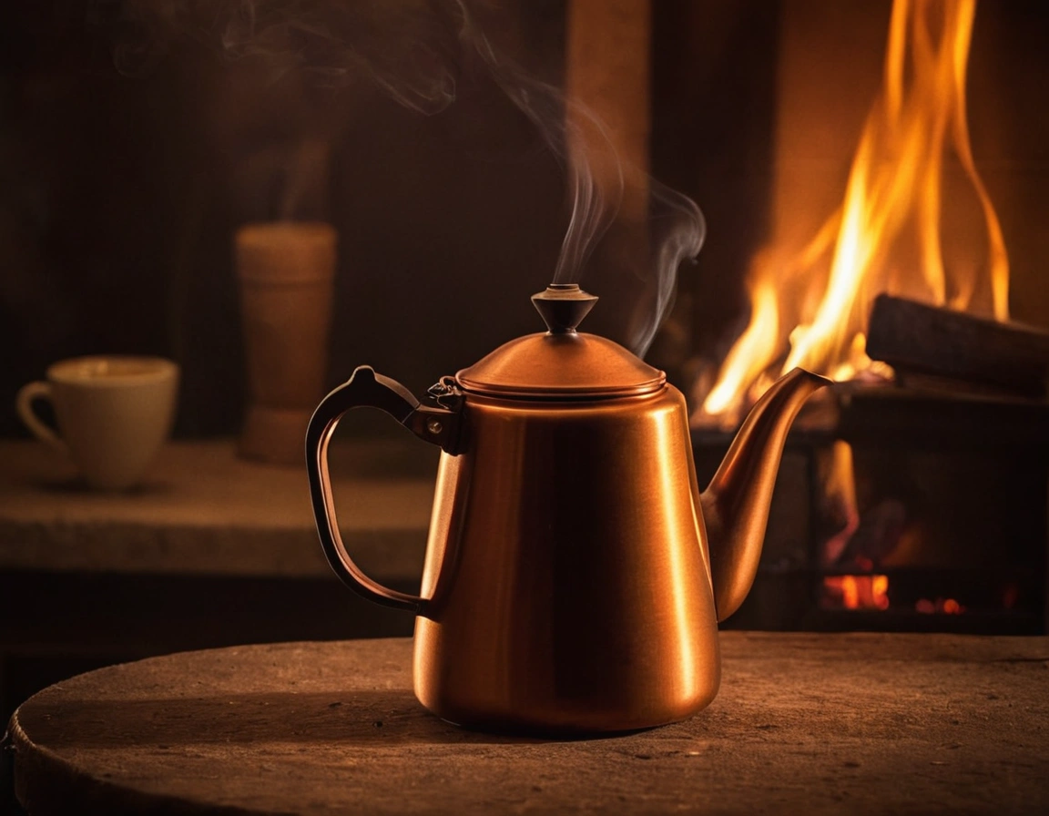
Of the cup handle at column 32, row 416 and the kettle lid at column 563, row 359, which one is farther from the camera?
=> cup handle
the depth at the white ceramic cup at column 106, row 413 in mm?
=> 1537
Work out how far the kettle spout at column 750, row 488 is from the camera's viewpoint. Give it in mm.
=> 959
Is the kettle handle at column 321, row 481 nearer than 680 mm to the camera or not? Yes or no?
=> no
